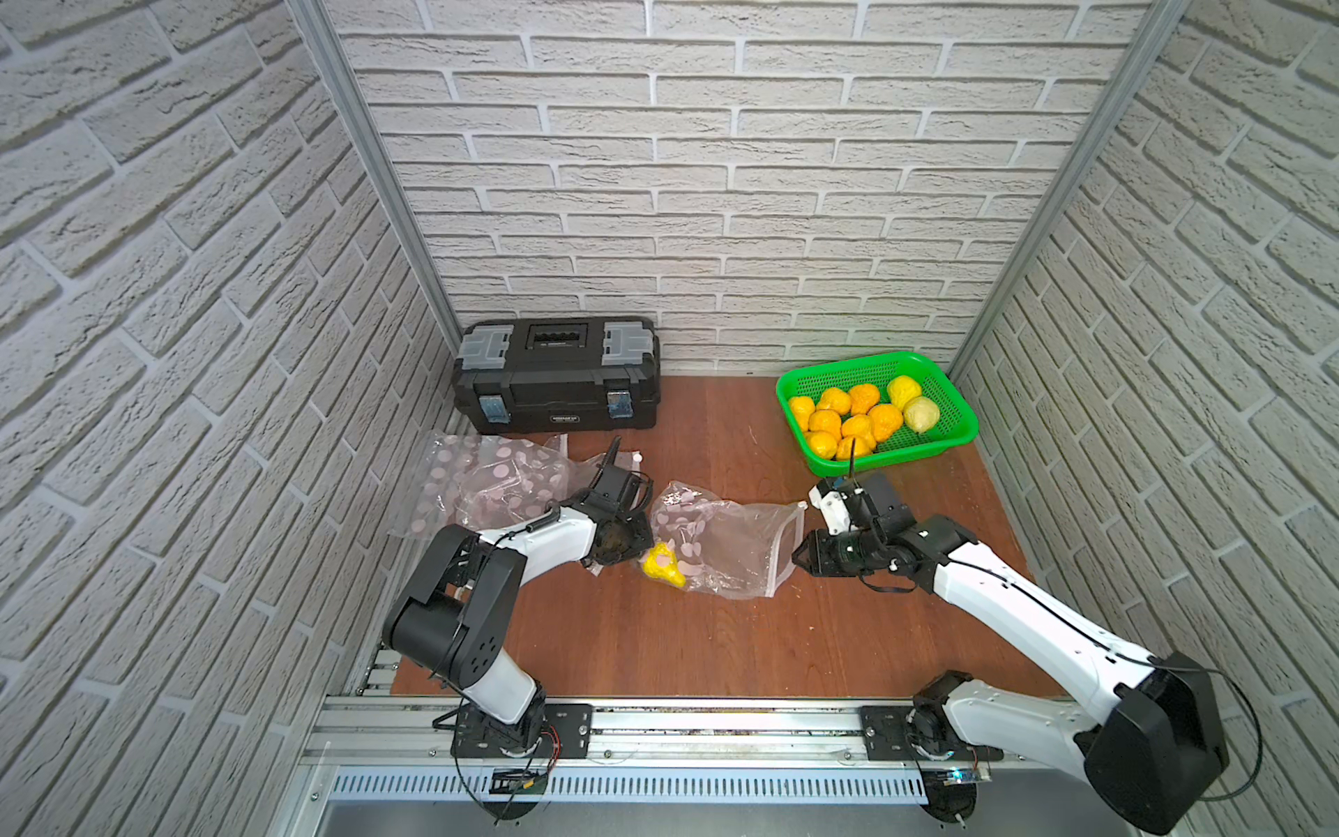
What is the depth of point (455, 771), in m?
0.705
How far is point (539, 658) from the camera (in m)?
0.826
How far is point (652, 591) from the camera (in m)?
0.893
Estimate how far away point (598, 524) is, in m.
0.670
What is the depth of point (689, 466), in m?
1.065
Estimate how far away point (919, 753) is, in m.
0.736
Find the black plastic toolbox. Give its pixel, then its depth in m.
(561, 373), 0.992 m
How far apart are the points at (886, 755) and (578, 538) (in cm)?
55.2
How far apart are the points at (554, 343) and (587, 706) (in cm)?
66.7
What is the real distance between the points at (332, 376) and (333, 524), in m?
0.229
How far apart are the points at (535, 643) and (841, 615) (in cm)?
52.1
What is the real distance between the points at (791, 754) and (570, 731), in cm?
33.2
